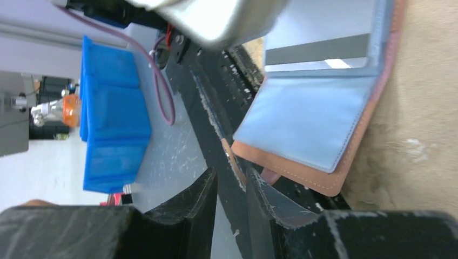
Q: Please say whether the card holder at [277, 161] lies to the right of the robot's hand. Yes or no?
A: Yes
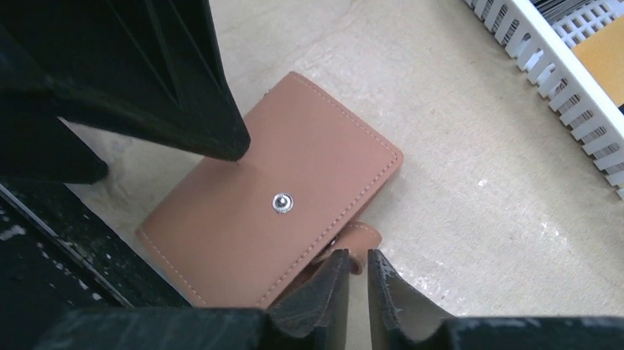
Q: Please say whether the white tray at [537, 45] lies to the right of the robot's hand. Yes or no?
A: Yes
